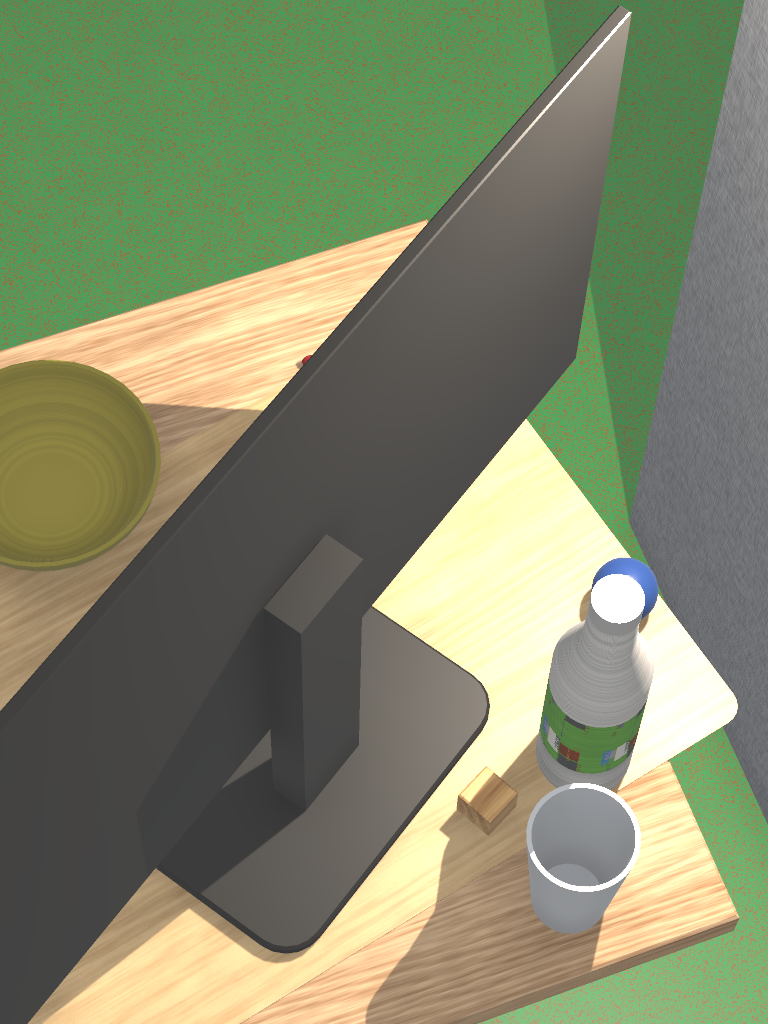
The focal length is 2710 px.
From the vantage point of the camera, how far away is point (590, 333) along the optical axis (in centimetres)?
260.4

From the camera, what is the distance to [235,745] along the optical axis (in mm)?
1558

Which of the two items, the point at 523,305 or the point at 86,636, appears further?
the point at 523,305

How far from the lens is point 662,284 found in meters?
2.629

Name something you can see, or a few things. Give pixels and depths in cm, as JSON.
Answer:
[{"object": "cube", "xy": [487, 800], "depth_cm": 166.6}, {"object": "cup", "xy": [579, 854], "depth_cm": 166.0}]

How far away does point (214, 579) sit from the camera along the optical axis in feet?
4.422

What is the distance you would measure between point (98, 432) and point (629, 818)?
1.499 ft

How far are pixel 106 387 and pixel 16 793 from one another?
542 mm

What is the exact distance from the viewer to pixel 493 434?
165.3cm

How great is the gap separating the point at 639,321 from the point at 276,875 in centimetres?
108.0

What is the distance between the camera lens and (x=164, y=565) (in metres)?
1.271

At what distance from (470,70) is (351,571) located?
1.375m

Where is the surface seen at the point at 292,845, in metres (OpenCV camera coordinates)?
(-0.056, 0.205, 1.668)

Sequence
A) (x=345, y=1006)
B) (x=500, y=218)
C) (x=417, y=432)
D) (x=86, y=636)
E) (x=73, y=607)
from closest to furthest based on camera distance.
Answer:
(x=86, y=636), (x=500, y=218), (x=417, y=432), (x=345, y=1006), (x=73, y=607)

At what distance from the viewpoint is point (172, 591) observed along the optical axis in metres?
1.303

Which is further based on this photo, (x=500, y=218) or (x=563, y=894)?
(x=563, y=894)

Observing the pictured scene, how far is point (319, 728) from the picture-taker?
1.588 m

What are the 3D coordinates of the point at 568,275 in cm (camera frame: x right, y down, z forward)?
(10.8, -13.8, 158.9)
